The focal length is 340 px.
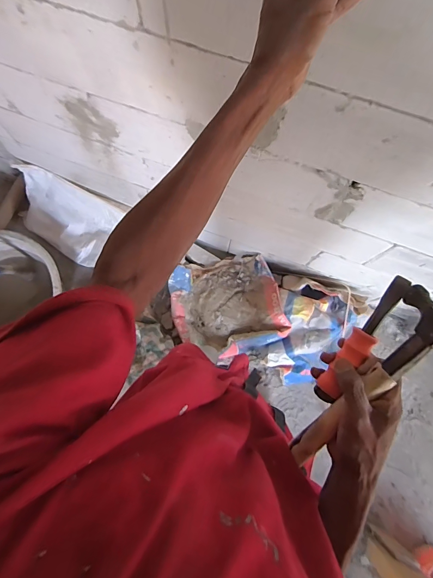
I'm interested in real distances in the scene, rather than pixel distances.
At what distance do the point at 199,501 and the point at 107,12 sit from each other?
0.64 m

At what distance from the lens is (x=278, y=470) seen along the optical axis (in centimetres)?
42.7

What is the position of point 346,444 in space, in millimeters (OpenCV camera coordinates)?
(143, 169, 393)

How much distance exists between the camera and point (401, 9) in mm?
365

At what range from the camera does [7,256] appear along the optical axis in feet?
4.77

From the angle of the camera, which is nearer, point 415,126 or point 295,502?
point 295,502

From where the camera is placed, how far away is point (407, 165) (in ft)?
1.97

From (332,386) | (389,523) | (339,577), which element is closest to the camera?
(339,577)

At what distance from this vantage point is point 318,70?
480mm

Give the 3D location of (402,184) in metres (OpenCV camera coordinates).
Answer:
(0.354, -0.202, 0.654)

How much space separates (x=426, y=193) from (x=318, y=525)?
58.6cm

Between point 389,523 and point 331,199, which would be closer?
point 331,199

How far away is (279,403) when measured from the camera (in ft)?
4.72

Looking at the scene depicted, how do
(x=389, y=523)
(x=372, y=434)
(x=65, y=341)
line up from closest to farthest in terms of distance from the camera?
1. (x=65, y=341)
2. (x=372, y=434)
3. (x=389, y=523)

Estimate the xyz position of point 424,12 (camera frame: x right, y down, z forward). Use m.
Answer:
(0.224, -0.299, 0.359)

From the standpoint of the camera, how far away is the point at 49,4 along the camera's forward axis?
52.1 centimetres

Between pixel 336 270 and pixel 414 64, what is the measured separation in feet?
3.04

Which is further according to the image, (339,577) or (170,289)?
(170,289)

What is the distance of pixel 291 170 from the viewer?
2.432 ft

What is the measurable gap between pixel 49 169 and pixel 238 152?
47.96 inches

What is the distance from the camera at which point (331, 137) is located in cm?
59.1

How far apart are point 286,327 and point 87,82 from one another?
3.302 ft

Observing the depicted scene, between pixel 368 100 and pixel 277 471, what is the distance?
1.713ft
